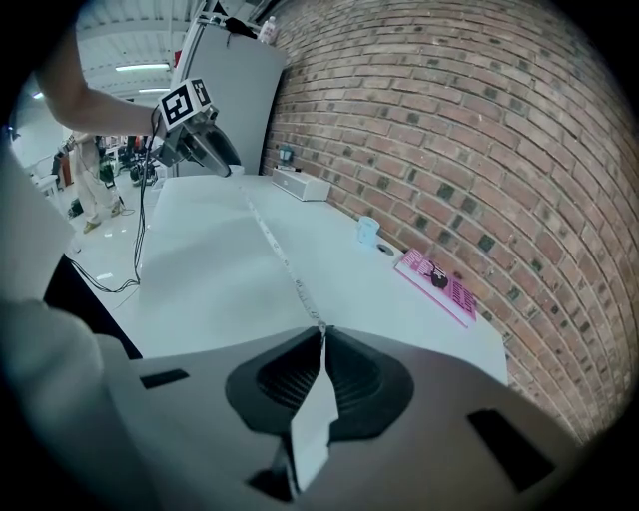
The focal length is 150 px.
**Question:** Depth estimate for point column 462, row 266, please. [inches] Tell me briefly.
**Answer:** From the viewpoint of this photo, point column 462, row 266 is 14.1 in away.

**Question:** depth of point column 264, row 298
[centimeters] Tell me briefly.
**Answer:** Point column 264, row 298 has a depth from the camera of 20.1 cm.

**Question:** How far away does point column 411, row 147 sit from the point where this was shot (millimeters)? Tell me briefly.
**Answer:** In camera coordinates, point column 411, row 147 has a depth of 368 mm.

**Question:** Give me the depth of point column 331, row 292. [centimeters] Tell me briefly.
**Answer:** The depth of point column 331, row 292 is 24.8 cm.

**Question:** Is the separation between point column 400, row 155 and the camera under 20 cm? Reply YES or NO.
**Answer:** NO

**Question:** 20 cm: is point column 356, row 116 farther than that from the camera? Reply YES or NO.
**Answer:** YES

